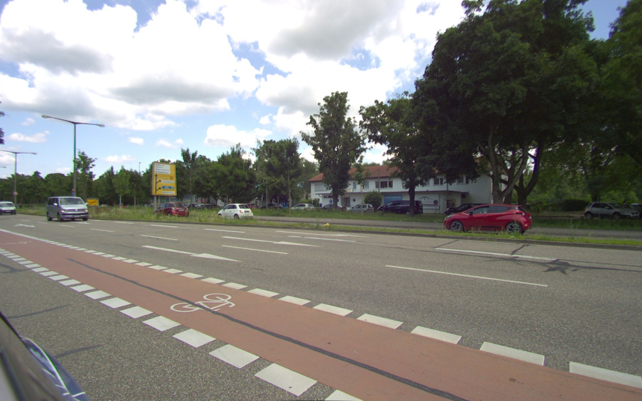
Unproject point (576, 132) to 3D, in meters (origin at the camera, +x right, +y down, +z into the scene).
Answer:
(15.29, -3.80, 19.56)

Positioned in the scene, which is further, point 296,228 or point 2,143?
point 2,143

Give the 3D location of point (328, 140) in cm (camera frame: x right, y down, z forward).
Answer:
(155, -702, 4086)

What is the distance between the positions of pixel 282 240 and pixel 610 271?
912 cm

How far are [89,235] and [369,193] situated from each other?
3981 centimetres

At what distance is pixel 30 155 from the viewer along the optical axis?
59147 mm

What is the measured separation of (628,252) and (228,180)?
36892 millimetres

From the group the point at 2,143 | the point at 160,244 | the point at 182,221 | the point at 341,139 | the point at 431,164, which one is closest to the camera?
the point at 160,244

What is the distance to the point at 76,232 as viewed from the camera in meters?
17.4

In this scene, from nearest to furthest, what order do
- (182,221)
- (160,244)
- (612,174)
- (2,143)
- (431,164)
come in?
(160,244)
(182,221)
(431,164)
(2,143)
(612,174)

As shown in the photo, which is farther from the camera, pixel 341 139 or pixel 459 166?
pixel 341 139

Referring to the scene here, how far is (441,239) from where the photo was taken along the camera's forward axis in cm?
1234

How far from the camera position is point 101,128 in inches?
1508

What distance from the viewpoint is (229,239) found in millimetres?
13064

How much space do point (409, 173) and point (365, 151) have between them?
9.34m

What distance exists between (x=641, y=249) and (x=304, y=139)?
34982mm

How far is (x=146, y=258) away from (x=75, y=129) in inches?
1407

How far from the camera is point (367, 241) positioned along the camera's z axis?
1192 centimetres

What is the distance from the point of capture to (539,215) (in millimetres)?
14735

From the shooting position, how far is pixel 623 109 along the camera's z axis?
1886 cm

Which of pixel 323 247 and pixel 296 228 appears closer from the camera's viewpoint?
pixel 323 247

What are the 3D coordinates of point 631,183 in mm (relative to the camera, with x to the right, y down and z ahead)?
(45375, -2139, 47978)

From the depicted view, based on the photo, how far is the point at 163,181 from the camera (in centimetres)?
4445
